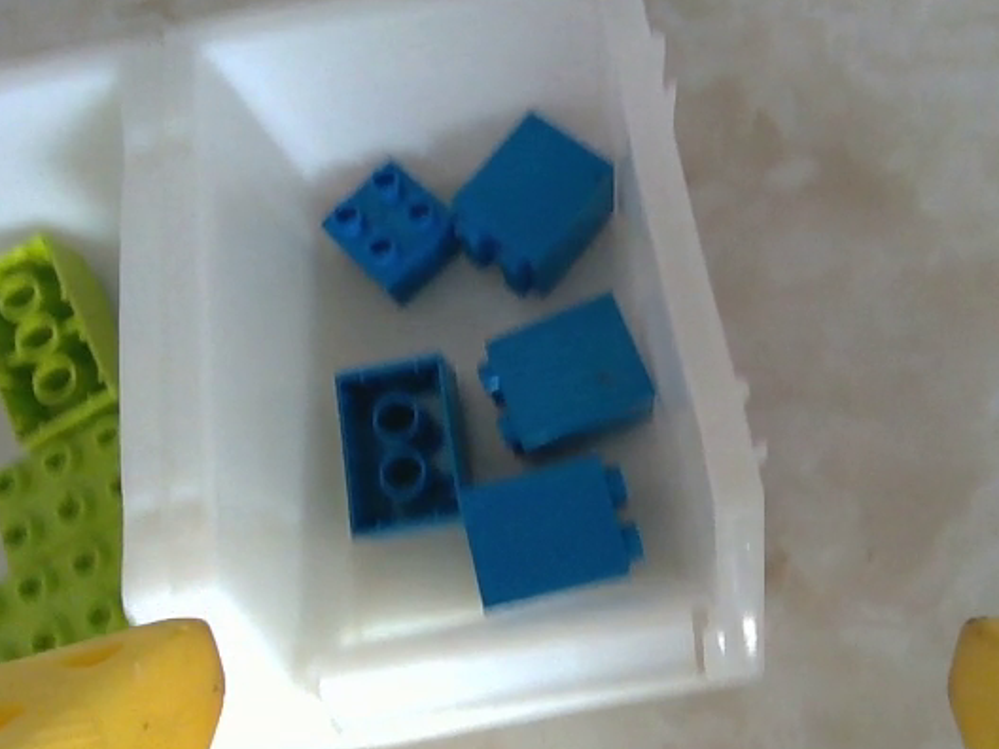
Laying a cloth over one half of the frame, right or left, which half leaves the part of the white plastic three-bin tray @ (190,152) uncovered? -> right
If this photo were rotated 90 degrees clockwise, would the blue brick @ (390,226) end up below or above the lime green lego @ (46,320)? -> below
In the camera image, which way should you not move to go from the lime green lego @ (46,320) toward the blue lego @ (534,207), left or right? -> left
